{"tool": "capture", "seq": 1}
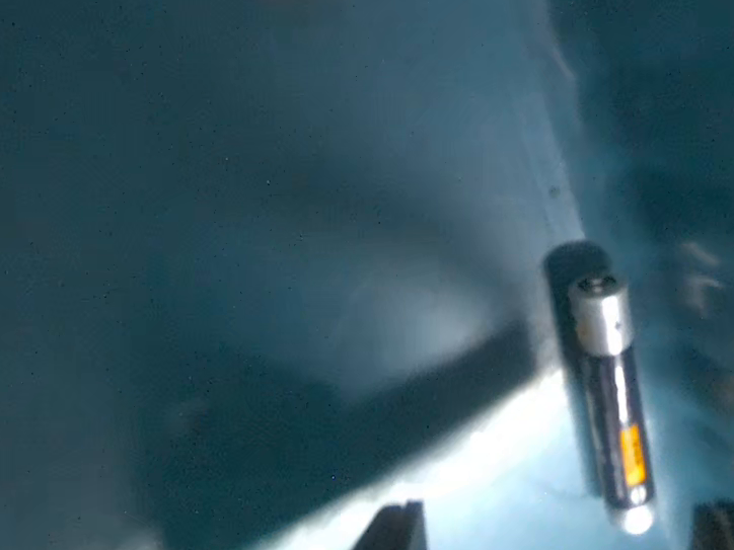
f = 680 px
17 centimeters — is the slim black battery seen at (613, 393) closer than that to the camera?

yes

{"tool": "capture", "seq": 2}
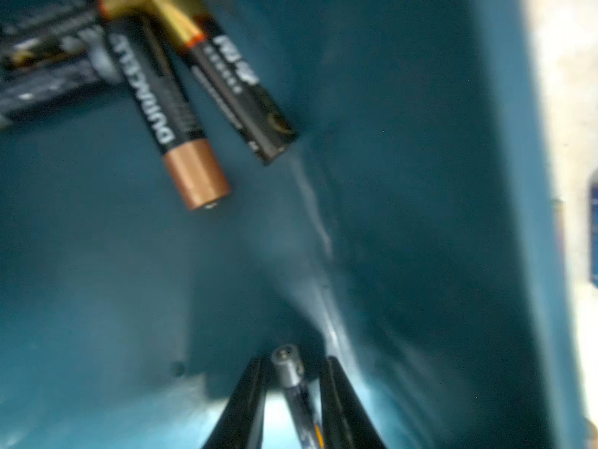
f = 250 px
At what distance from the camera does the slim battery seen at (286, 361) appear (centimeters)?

8.4

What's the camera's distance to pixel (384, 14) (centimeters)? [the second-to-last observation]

9.8

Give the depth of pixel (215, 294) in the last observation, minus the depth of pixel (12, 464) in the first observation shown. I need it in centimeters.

-2.3

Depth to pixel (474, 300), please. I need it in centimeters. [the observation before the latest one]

11.3

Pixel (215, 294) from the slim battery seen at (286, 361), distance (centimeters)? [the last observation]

3.2

